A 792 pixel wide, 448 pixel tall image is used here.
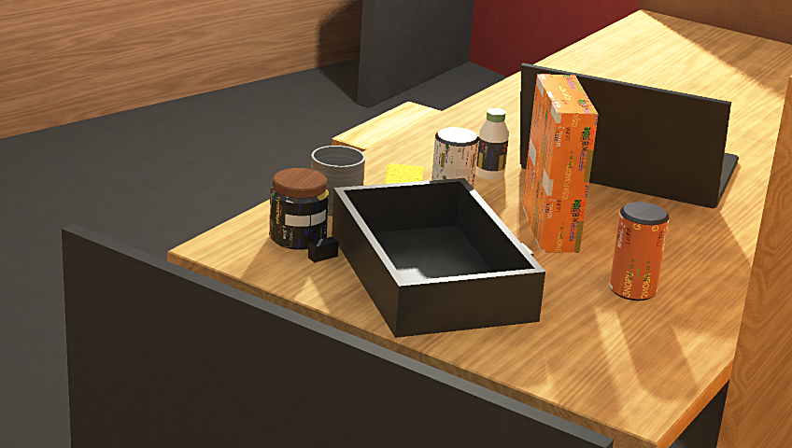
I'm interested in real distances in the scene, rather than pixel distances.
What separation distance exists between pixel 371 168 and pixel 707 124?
0.535 m

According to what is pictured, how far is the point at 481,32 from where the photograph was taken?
5366mm

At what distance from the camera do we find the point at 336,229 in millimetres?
2011

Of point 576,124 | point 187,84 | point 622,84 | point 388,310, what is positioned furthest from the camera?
point 187,84

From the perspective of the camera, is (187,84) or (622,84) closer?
(622,84)

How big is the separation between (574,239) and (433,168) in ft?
0.792

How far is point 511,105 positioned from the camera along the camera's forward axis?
2.563 metres

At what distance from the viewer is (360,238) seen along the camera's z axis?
1901mm

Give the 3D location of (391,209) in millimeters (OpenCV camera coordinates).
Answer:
(-6, -21, 2040)

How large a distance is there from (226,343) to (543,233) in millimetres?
550

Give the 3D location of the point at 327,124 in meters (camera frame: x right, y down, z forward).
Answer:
(-0.234, -0.338, 4.772)

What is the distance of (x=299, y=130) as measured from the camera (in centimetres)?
471.0

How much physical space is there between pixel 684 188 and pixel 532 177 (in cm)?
27.1

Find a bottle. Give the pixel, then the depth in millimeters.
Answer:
[492, 146], 2230 millimeters

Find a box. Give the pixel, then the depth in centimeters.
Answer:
[558, 162], 197.0 centimeters

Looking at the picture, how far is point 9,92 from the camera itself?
4447 mm

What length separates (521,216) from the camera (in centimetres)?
213.8

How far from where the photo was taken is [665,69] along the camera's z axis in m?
2.803
